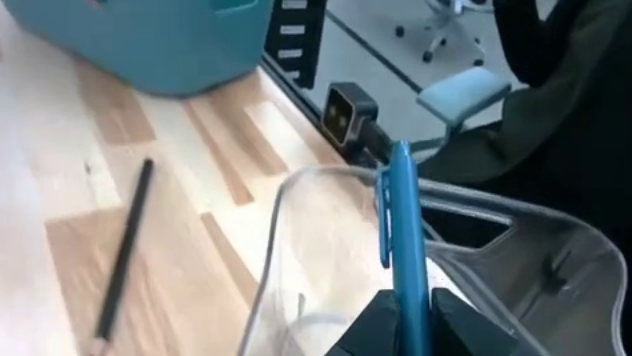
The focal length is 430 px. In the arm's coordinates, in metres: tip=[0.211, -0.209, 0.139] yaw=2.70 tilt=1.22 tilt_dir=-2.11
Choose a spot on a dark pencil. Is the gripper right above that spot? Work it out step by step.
Dark pencil: at (135, 212)
Spot straight below the gripper: (412, 309)
Offset right in the picture ≈ -0.148 m
Offset up in the picture ≈ 0.168 m
Picture right, in the arm's axes = (cos(yaw), sin(yaw)) = (cos(2.70), sin(2.70)) = (-0.904, 0.427)
Picture up, in the arm's axes = (-sin(yaw), cos(yaw)) = (-0.427, -0.904)
Move = offset right × picture right + offset up × picture up = -0.148 × (-0.904, 0.427) + 0.168 × (-0.427, -0.904) = (0.062, -0.215) m
New position = tip + move = (0.211, -0.209) + (0.062, -0.215) = (0.273, -0.424) m
Length of the move = √(0.062² + (-0.215)²) = 0.224 m
Lined up (within 0.02 m)? 0.224 ≥ 0.02, so no
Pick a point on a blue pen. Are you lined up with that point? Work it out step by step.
Blue pen: at (402, 243)
Spot straight below the gripper: (412, 309)
Offset right in the picture ≈ -0.006 m
Offset up in the picture ≈ 0.010 m
Picture right, in the arm's axes = (cos(yaw), sin(yaw)) = (cos(2.70), sin(2.70)) = (-0.904, 0.427)
Picture up, in the arm's axes = (-sin(yaw), cos(yaw)) = (-0.427, -0.904)
Move = offset right × picture right + offset up × picture up = -0.006 × (-0.904, 0.427) + 0.010 × (-0.427, -0.904) = (0.001, -0.012) m
New position = tip + move = (0.211, -0.209) + (0.001, -0.012) = (0.212, -0.221) m
Length of the move = √(0.001² + (-0.012)²) = 0.012 m
Lined up (within 0.02 m)? 0.012 < 0.02, so yes
